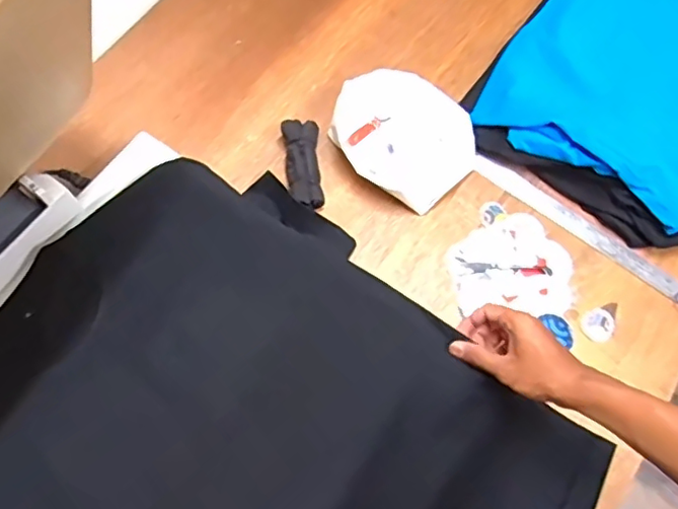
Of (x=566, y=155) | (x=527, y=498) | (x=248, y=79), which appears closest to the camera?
(x=527, y=498)

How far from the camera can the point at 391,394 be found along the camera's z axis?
627 mm

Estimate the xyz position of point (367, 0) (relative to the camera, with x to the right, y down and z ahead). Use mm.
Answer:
(44, -391, 911)

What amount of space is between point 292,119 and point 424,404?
0.421m

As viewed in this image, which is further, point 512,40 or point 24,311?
point 512,40

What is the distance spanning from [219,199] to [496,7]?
1.781 ft

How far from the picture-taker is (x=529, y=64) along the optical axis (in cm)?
83.5

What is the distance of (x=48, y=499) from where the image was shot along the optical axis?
0.568 meters

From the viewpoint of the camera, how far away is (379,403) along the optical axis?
0.626 metres

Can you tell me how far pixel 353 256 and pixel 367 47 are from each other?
1.106ft

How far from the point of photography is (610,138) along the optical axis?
0.764 meters

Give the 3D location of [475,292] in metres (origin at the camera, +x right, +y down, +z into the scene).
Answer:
(0.176, 0.049, 0.755)

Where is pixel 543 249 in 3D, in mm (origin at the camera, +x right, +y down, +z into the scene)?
(269, -6, 772)

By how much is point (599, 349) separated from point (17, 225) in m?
0.707

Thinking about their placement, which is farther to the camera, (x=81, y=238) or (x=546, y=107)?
(x=546, y=107)

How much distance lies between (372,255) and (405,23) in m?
0.382

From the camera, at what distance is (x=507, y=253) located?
0.768 metres

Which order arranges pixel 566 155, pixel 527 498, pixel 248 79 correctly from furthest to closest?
pixel 248 79 → pixel 566 155 → pixel 527 498

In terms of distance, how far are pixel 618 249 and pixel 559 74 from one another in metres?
0.256

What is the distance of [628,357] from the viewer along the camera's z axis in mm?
724

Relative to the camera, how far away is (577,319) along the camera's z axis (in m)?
0.742

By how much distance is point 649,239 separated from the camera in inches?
30.25

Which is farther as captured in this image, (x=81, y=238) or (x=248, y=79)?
(x=248, y=79)
